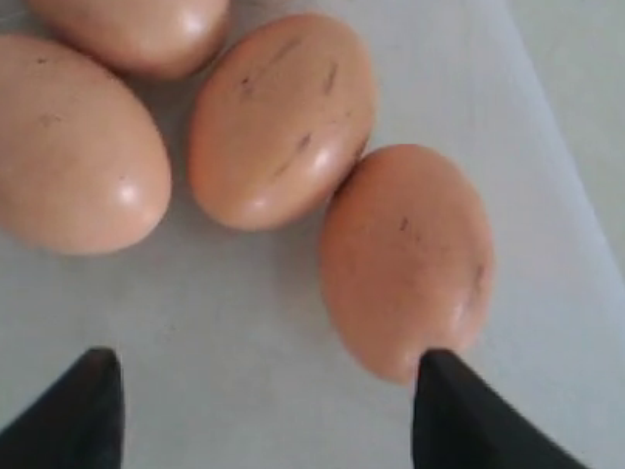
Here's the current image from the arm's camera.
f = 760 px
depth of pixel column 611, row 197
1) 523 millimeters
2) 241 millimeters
2

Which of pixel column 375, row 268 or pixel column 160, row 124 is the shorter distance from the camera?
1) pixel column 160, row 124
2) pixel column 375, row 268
2

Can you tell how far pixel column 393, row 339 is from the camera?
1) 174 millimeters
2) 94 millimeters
1

